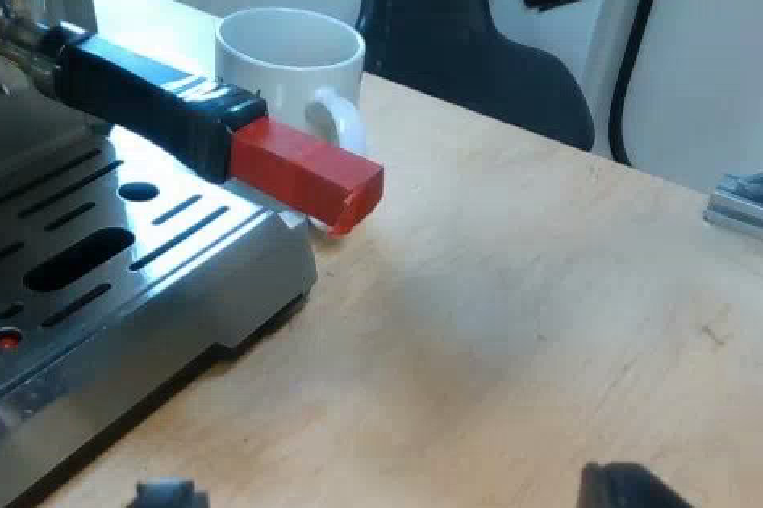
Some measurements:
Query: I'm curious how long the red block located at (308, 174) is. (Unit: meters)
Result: Around 0.049 m, longest side.
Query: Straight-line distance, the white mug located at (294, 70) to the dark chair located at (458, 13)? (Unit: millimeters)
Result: The distance is about 712 mm.
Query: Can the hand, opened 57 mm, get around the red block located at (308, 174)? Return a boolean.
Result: True
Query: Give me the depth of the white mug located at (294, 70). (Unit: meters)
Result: Looks like 0.498 m.
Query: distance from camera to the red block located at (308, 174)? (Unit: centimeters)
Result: 29.2 cm, roughly.
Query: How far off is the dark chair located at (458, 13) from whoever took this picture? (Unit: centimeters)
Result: It's roughly 115.3 cm from the lens.
